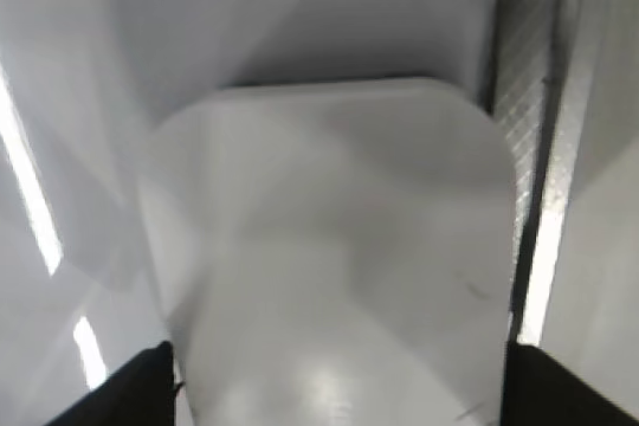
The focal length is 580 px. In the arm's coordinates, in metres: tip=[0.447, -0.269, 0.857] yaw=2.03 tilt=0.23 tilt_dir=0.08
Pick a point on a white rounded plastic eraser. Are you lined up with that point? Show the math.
White rounded plastic eraser: at (337, 297)
Going straight down, the gripper lands at: (334, 384)
Error right in the image ~ 0.000 m
Error up in the image ~ 0.022 m
Image right, in the arm's axes = (cos(yaw), sin(yaw)) = (cos(2.03), sin(2.03)) = (-0.443, 0.896)
Image up, in the arm's axes = (-sin(yaw), cos(yaw)) = (-0.896, -0.443)
Move = error right * image right + error up * image up = 0.000 * (-0.443, 0.896) + 0.022 * (-0.896, -0.443) = (-0.020, -0.010) m
Target = tip + move = (0.447, -0.269) + (-0.020, -0.010) = (0.427, -0.279) m
Distance to move = sqrt((-0.020)**2 + (-0.010)**2) = 0.022 m
Lined up (within 0.02 m)? 0.022 >= 0.02, so no
